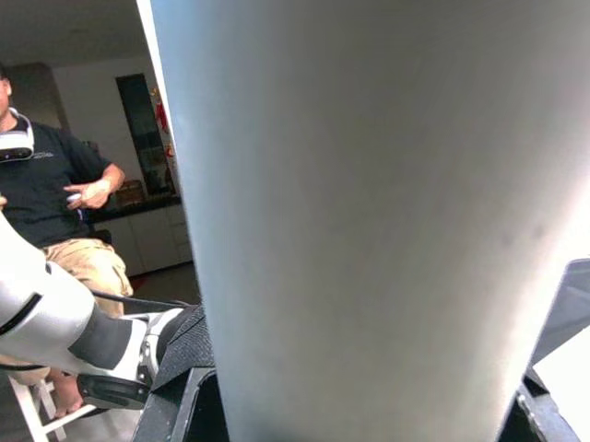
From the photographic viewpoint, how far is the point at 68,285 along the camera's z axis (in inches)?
10.81

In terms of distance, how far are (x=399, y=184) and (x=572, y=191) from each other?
0.023 metres

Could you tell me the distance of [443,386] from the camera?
0.177 ft

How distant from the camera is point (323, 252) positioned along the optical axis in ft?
0.148

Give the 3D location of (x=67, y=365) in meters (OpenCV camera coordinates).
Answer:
(-0.183, 0.115, 0.285)

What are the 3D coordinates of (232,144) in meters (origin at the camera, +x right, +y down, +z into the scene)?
(-0.008, -0.009, 0.045)

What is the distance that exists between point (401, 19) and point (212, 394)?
0.066 metres

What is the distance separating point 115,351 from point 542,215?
32.3 cm

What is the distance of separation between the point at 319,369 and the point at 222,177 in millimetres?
31

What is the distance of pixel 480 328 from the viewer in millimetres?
50

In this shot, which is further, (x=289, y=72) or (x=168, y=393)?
(x=168, y=393)

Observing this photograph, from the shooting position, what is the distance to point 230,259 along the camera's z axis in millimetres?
53

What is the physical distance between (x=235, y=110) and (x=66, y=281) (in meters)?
0.295

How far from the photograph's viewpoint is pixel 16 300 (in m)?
0.241

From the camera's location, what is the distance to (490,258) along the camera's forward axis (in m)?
0.045

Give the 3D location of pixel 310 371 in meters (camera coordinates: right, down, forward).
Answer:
(0.001, 0.023, 0.055)

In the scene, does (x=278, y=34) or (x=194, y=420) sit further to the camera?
(x=194, y=420)

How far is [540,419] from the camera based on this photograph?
6.3cm

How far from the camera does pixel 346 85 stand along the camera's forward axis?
0.037m

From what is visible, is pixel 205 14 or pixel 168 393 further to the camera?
pixel 168 393

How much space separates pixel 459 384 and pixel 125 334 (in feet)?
1.011
